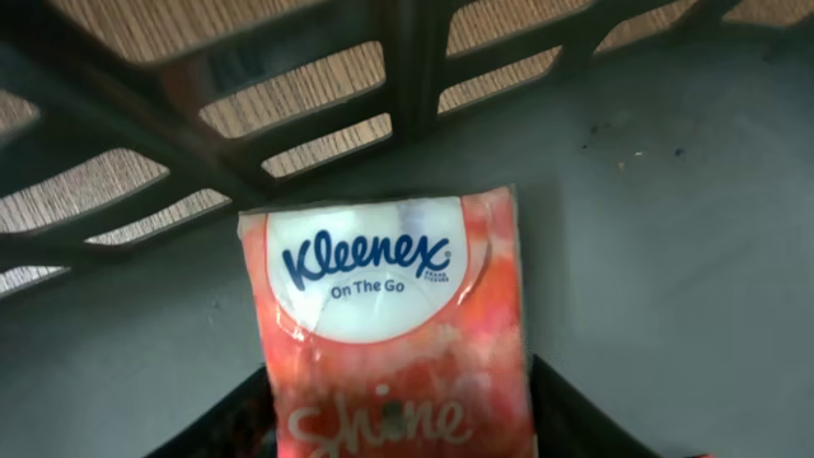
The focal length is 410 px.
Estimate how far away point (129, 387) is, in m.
0.105
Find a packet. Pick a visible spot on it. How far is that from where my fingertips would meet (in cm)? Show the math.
Where the fingertips would meet: pixel (403, 376), depth ≈ 9.5 cm
Packet: pixel (386, 279), depth ≈ 7.2 cm
Ahead = object depth - fingertip depth = 7.2 - 9.5 = -2.3 cm
Right of the fingertips ≈ -0.3 cm
Down from the fingertips ≈ -2.5 cm
Total distance = √(ahead² + right² + down²) = √((-2.3)² + (-0.3)² + (-2.5)²) = 3.4 cm
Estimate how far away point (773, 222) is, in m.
0.108
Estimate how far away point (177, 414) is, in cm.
10.5
